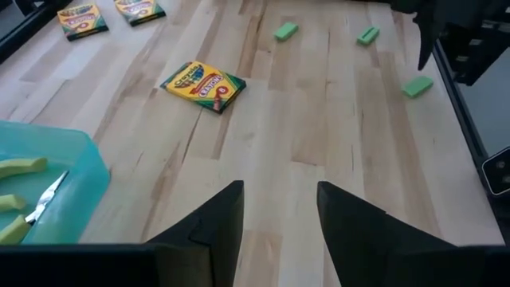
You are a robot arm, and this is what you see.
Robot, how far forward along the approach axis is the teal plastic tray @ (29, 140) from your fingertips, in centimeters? Looks like 17.6 cm.
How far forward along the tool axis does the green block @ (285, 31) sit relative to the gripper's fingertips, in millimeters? 413 mm.
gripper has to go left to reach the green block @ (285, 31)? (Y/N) N.
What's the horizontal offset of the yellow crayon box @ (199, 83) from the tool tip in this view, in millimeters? From here, 98 mm left.
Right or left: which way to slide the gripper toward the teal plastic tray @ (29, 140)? Left, as far as I can tell.
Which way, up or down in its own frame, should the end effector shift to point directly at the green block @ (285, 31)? For pointing at the green block @ (285, 31), the required vertical shift in gripper coordinates is up.
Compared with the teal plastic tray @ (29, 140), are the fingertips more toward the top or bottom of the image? The fingertips are nearer the bottom of the image than the teal plastic tray @ (29, 140).
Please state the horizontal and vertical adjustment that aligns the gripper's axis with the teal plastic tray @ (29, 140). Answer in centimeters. It's 26.9 cm left and 3.8 cm down in the gripper's frame.
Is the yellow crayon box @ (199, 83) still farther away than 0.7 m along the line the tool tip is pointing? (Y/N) N.
